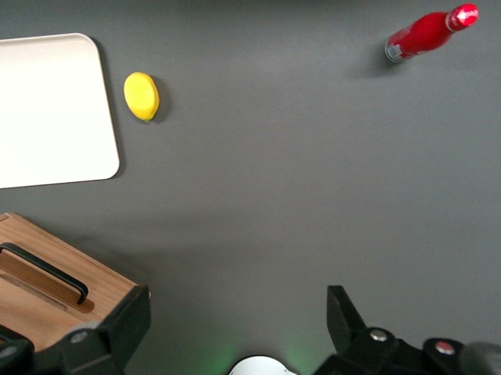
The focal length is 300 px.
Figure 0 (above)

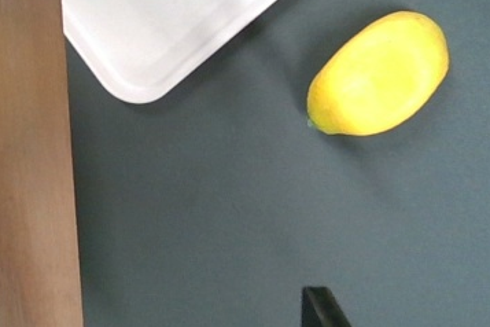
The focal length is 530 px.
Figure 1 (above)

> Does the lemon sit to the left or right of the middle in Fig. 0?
Left
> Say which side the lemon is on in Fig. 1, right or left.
Right
